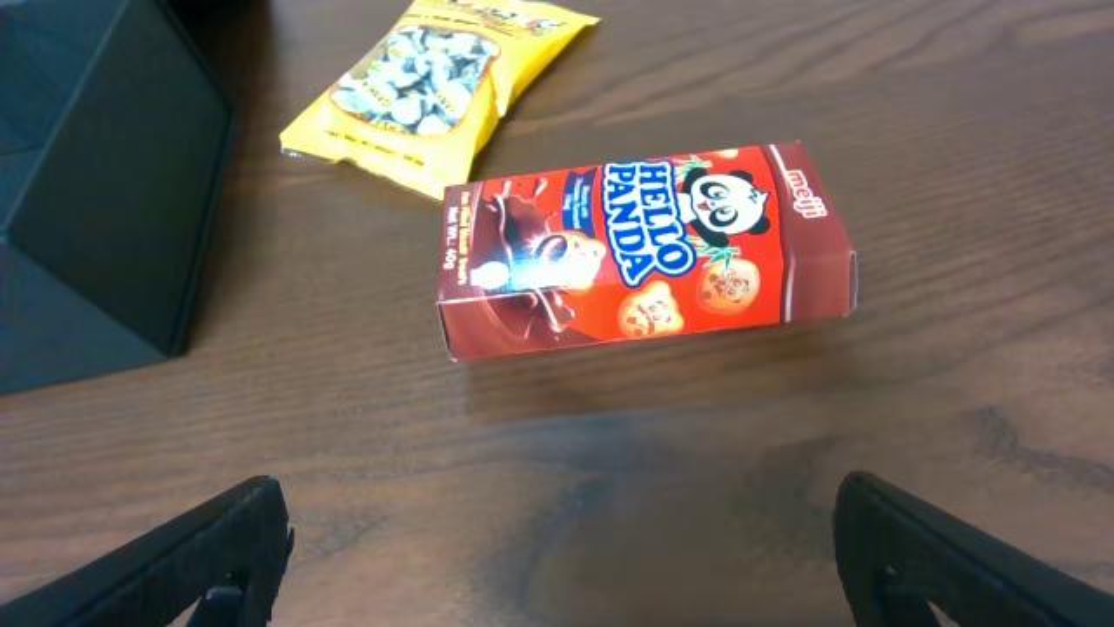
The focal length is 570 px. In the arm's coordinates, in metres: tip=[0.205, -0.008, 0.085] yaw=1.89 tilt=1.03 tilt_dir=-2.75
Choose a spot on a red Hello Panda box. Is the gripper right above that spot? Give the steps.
Red Hello Panda box: at (679, 244)
Where the gripper would land: (592, 598)
Offset right in the picture ~ 0.036 m
Offset up in the picture ~ 0.102 m
Picture right, in the arm's axes = (cos(yaw), sin(yaw)) = (cos(1.89), sin(1.89)) = (-0.314, 0.949)
Picture up, in the arm's axes = (-sin(yaw), cos(yaw)) = (-0.949, -0.314)
Move = offset right * picture right + offset up * picture up = 0.036 * (-0.314, 0.949) + 0.102 * (-0.949, -0.314) = (-0.108, 0.002) m
Goal = tip + move = (0.205, -0.008) + (-0.108, 0.002) = (0.097, -0.006) m
Distance to move = sqrt((-0.108)**2 + 0.002**2) = 0.108 m
Lined up (within 0.02 m)? 0.108 >= 0.02, so no
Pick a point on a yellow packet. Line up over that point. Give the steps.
Yellow packet: at (404, 119)
Where the gripper would land: (592, 598)
Offset right in the picture ~ -0.084 m
Offset up in the picture ~ 0.211 m
Picture right, in the arm's axes = (cos(yaw), sin(yaw)) = (cos(1.89), sin(1.89)) = (-0.314, 0.949)
Picture up, in the arm's axes = (-sin(yaw), cos(yaw)) = (-0.949, -0.314)
Move = offset right * picture right + offset up * picture up = -0.084 * (-0.314, 0.949) + 0.211 * (-0.949, -0.314) = (-0.174, -0.146) m
Goal = tip + move = (0.205, -0.008) + (-0.174, -0.146) = (0.031, -0.154) m
Distance to move = sqrt((-0.174)**2 + (-0.146)**2) = 0.227 m
Lined up to begin with (within 0.02 m)? 0.227 >= 0.02, so no
